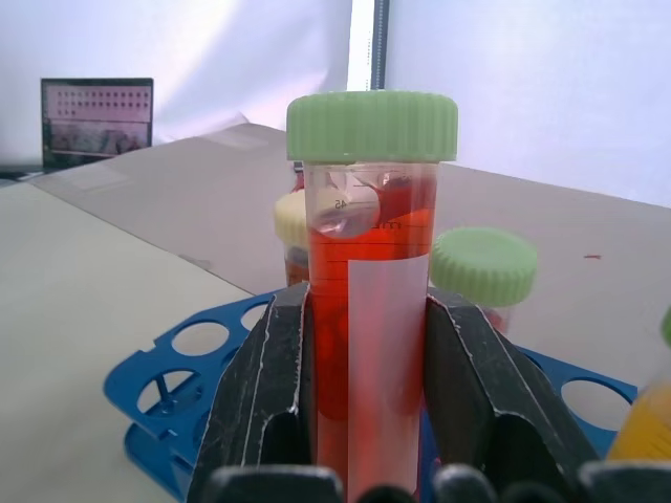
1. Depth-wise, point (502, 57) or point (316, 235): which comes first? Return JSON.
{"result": "point (316, 235)"}
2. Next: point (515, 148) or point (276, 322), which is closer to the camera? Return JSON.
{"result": "point (276, 322)"}
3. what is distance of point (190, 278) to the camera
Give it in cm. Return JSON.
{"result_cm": 34.1}
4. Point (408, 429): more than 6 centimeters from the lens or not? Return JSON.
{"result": true}
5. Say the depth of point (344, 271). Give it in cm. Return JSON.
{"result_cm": 7.9}
